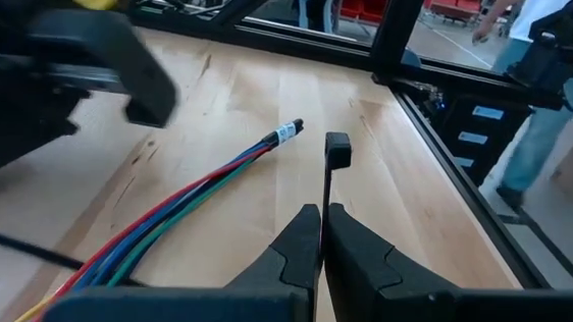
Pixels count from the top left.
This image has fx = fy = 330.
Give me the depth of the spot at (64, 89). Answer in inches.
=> I'd say 6.2 inches.
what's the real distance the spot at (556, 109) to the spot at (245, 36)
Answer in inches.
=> I get 18.3 inches.
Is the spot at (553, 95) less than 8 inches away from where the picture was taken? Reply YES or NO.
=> NO
